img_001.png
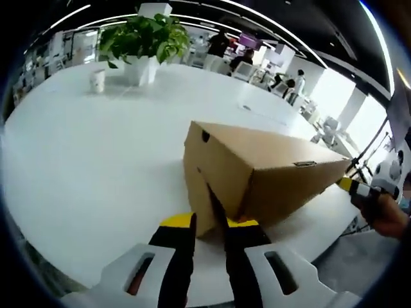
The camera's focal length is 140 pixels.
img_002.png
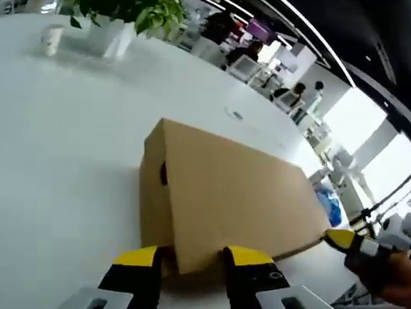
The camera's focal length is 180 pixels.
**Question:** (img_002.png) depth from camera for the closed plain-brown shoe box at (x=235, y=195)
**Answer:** 6.2 inches or so.

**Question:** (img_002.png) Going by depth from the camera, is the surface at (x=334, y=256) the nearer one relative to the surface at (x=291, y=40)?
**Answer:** Yes.

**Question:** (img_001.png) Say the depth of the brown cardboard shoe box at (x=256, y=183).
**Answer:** Its depth is about 2.9 inches.

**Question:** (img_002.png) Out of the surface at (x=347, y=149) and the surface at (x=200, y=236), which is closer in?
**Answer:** The nearer one is the surface at (x=200, y=236).

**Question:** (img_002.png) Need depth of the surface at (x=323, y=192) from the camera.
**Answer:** 18.7 inches from the camera.

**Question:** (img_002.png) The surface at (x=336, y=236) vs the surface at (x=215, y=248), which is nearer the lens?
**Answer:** The surface at (x=215, y=248) is the nearer one.

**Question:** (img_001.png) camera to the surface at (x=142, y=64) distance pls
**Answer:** It's about 14.5 inches away.

